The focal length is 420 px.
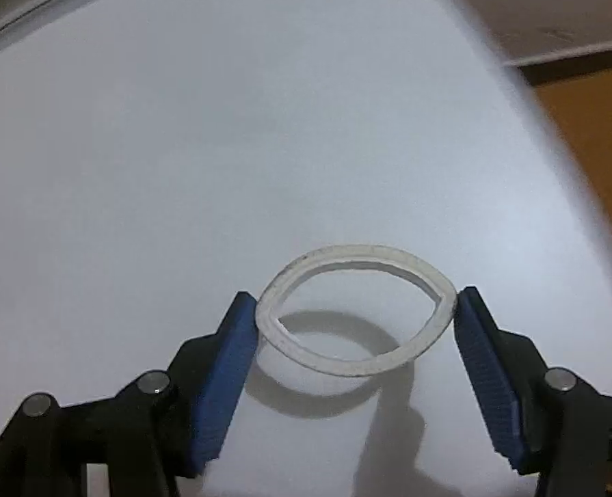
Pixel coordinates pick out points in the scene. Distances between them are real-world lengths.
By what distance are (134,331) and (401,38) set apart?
0.628 feet

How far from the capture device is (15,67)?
245 millimetres

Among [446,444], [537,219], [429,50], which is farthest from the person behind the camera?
[429,50]

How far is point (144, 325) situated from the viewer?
165mm

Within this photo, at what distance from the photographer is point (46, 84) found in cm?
22.9

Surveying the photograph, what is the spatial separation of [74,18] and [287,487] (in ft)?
1.088

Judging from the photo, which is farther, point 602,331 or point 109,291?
point 109,291

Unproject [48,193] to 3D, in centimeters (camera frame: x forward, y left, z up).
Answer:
(19.6, 14.1, 2.5)

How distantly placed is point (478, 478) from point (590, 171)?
940 millimetres

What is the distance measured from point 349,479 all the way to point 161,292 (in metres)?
0.103

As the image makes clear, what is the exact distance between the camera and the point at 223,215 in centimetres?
17.6

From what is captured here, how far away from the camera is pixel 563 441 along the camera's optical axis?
2.19 inches

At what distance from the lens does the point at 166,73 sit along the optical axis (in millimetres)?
211

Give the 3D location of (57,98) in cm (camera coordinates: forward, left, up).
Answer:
(22.1, 16.2, 8.8)

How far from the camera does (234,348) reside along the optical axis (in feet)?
0.328

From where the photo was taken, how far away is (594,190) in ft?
2.585

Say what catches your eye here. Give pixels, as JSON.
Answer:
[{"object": "white ring", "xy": [355, 318]}]
